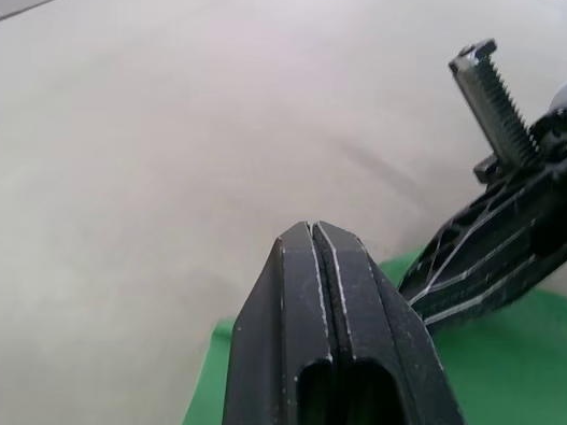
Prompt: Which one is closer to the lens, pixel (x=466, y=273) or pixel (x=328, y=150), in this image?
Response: Pixel (x=466, y=273) is nearer.

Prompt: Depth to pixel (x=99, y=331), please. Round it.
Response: 14 centimeters.

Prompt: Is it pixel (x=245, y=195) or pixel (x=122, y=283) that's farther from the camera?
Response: Pixel (x=245, y=195) is more distant.

